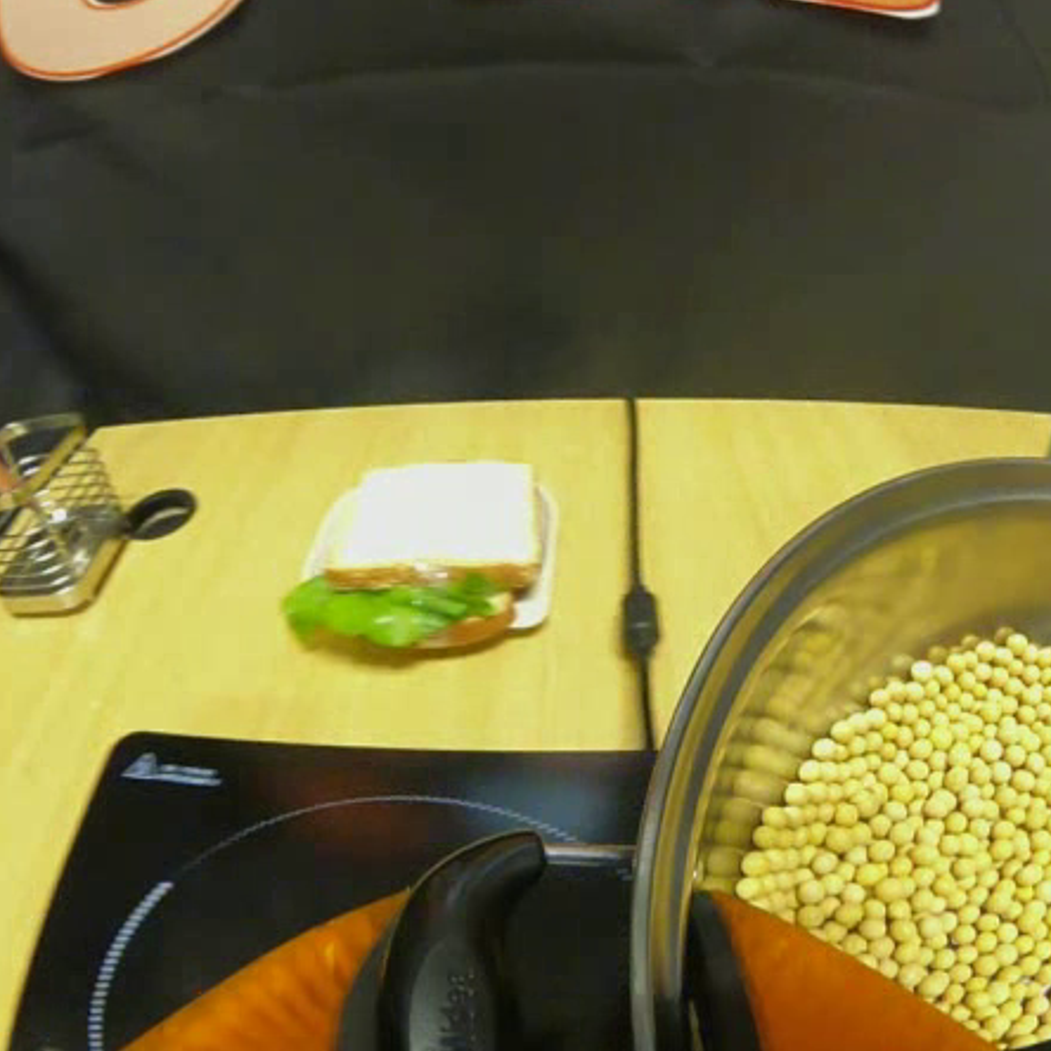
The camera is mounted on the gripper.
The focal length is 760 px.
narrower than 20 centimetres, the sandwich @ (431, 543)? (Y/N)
Y.
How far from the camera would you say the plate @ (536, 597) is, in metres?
Roughly 0.394 metres from the viewpoint.
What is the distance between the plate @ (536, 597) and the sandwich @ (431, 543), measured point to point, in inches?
It comes to 2.5 inches.
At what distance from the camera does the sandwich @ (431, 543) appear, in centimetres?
The depth is 38.1 centimetres.
